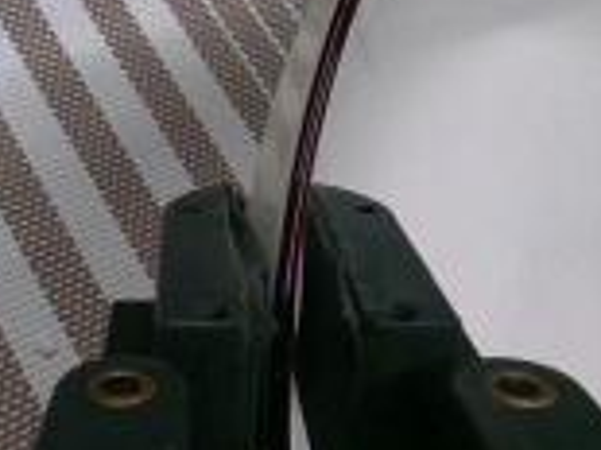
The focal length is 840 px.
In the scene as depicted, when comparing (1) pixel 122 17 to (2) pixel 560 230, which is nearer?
(2) pixel 560 230

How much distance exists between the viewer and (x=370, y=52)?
0.145 m

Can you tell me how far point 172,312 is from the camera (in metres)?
0.079

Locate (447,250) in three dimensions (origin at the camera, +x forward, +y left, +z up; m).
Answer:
(0.167, -0.028, -0.005)

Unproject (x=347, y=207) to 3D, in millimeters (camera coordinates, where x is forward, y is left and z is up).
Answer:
(102, -5, 2)

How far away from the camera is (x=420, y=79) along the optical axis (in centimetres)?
15.9

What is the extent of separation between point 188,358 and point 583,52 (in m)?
0.138

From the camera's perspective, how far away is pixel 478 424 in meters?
0.068

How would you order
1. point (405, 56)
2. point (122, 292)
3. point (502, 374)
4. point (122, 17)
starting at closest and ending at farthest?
1. point (502, 374)
2. point (405, 56)
3. point (122, 292)
4. point (122, 17)

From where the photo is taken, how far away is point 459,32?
0.540 feet

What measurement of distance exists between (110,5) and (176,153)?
44mm

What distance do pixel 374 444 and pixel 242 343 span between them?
15mm

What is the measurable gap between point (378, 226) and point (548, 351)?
99mm

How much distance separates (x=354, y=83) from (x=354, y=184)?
0.017 meters

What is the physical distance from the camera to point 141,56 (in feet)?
0.678

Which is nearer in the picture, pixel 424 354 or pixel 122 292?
pixel 424 354

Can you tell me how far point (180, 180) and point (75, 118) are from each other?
2.8cm

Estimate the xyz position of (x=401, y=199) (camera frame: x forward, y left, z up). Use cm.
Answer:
(15.7, -1.8, 0.5)

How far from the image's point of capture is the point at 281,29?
0.235 metres

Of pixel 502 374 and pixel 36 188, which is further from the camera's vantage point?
pixel 36 188

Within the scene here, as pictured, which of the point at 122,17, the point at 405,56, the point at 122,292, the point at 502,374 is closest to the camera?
the point at 502,374

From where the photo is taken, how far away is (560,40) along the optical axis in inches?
7.16

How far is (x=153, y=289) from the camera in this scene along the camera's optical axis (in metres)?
0.179
